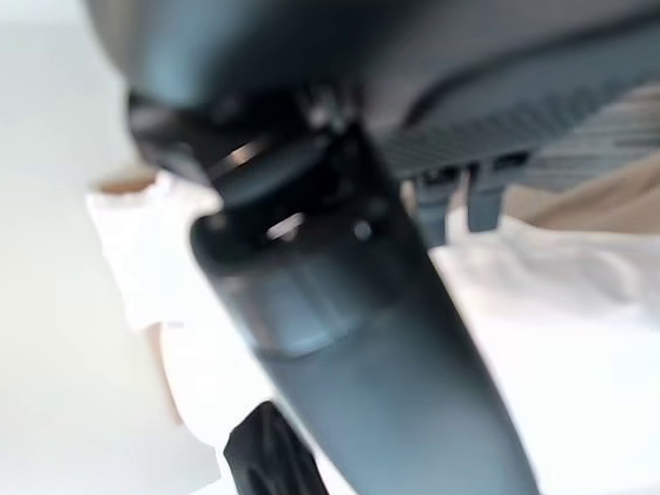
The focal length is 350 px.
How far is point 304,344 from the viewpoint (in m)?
0.067

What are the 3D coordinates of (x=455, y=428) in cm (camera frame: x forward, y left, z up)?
(7.5, -2.7, -3.9)

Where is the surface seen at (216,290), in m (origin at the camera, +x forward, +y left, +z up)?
(0.066, 0.021, -0.008)

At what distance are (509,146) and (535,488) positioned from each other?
0.274 feet

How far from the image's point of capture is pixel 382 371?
70 millimetres

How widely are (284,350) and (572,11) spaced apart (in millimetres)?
69

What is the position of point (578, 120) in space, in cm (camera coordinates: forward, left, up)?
(6.9, -5.0, 2.6)

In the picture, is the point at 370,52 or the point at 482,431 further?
the point at 482,431

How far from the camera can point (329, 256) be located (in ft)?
0.207

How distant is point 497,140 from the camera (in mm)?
75

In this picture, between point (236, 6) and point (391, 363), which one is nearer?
point (236, 6)

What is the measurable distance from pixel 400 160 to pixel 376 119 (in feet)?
0.056

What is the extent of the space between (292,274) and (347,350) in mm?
19

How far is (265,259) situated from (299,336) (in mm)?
16

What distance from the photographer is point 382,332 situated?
68 millimetres

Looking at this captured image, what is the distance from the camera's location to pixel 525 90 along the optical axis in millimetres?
59

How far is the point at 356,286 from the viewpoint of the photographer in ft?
0.213

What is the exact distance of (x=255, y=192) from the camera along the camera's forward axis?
0.063 meters

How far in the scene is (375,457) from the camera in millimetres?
76

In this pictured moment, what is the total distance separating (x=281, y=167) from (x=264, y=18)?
0.023 meters

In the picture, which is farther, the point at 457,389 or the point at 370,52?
the point at 457,389
